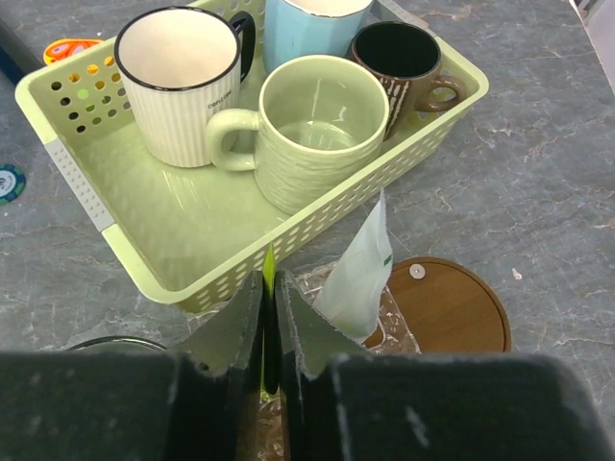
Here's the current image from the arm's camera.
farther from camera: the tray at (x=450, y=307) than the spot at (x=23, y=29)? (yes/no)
no

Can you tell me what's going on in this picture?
A dark gripper is above a grey marbled surface that holds a plastic basket of mugs, a white packet and a round brown object.

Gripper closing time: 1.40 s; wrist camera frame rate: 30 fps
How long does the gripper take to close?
The gripper takes 1.40 s to close.

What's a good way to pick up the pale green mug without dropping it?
Grip it firmly by its handle.

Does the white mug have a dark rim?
Yes, it does.

